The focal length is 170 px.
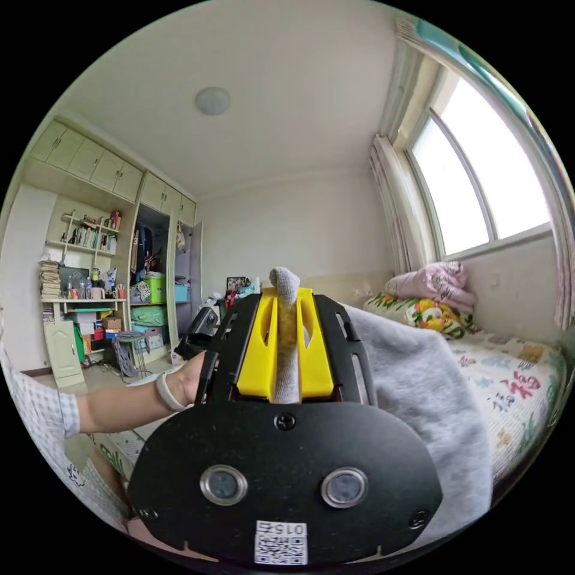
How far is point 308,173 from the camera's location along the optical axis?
2.718m

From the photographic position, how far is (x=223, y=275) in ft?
9.425

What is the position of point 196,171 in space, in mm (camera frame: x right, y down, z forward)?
(-1604, -2094, 2257)

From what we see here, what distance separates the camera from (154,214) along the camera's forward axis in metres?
2.164

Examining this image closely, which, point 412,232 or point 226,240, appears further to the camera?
point 226,240

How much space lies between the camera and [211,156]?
2.030 meters

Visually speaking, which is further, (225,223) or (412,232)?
(225,223)

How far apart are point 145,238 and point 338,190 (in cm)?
336.2

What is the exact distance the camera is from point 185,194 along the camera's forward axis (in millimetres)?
2668

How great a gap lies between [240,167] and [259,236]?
131.3 centimetres

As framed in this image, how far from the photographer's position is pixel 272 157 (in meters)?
2.292

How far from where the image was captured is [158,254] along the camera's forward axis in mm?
2561

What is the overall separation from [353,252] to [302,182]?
1.585 metres

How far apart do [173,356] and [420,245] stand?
346.3cm

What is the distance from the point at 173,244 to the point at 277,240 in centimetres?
180.9

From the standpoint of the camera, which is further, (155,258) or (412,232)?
(155,258)

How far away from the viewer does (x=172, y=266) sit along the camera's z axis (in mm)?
2435

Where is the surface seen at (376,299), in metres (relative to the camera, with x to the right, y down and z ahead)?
(0.980, 0.094, 1.743)

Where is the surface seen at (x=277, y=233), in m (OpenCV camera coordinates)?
(-0.189, -0.971, 2.767)

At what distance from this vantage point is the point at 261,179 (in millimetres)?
2824

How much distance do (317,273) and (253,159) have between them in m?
2.207
